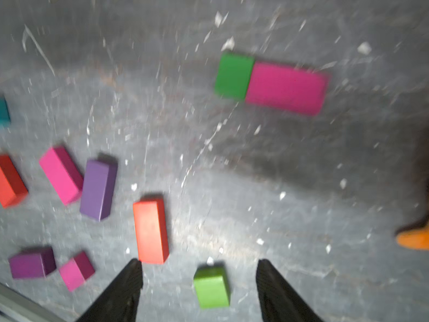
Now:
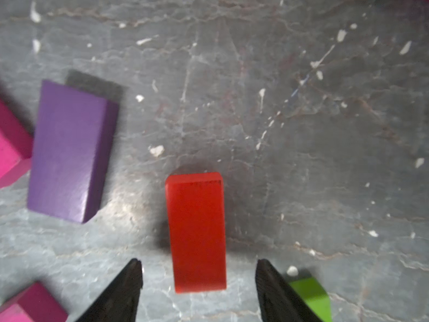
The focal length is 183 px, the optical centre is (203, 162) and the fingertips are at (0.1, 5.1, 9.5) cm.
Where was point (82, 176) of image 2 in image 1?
[100, 199]
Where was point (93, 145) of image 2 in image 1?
[104, 186]
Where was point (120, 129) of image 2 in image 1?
[118, 176]
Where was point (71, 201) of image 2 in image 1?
[96, 211]
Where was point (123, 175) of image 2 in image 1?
[119, 198]
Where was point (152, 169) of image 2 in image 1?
[132, 196]
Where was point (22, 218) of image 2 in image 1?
[79, 218]
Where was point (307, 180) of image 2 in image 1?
[211, 204]
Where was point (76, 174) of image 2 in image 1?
[98, 199]
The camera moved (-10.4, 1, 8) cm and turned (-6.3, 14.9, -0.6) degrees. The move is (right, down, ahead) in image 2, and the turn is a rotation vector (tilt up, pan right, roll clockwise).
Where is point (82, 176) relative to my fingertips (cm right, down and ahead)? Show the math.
In image 1: (100, 199)
Lens distortion: small
Without the rotation = (100, 199) rotated by (6.3, -14.9, 0.6) degrees = (27, 182)
Shift in x = 27 - 82 = -55 px
Pixels from centre = 27 - 203 = -176 px
Depth = (focal length × move right - pixels from centre × move ahead) / shift = (183 × (-10.4) - (-176) × 8) / (-55) = (-1903.2 - (-1408)) / (-55) = -495.2 / (-55) = 9.0 cm
Right of the camera = (x - centre x) × depth / focal length = (82 - 203) × 9.0 / 183 = -6.0 cm
Down from the camera = (y - centre y) × depth / focal length = (176 - 162) × 9.0 / 183 = 0.7 cm
Offset = (right, down, depth) - fingertips = (-6.0, 0.7, 9.0) - (0.1, 5.1, 9.5) = (-6.1, -4.4, -0.5) cm
Between the fingers? no
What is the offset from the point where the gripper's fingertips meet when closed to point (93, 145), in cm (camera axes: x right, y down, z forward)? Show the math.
In image 1: (104, 186)
Lens distortion: small
Without the rotation = (104, 186) rotated by (6.3, -14.9, 0.6) degrees = (32, 167)
Shift in x = 32 - 93 = -61 px
Pixels from centre = 32 - 203 = -171 px
Depth = (focal length × move right - pixels from centre × move ahead) / shift = (183 × (-10.4) - (-171) × 8) / (-61) = (-1903.2 - (-1368)) / (-61) = -535.2 / (-61) = 8.8 cm
Right of the camera = (x - centre x) × depth / focal length = (93 - 203) × 8.8 / 183 = -5.3 cm
Down from the camera = (y - centre y) × depth / focal length = (145 - 162) × 8.8 / 183 = -0.8 cm
Offset = (right, down, depth) - fingertips = (-5.3, -0.8, 8.8) - (0.1, 5.1, 9.5) = (-5.4, -5.9, -0.7) cm
Between the fingers? no
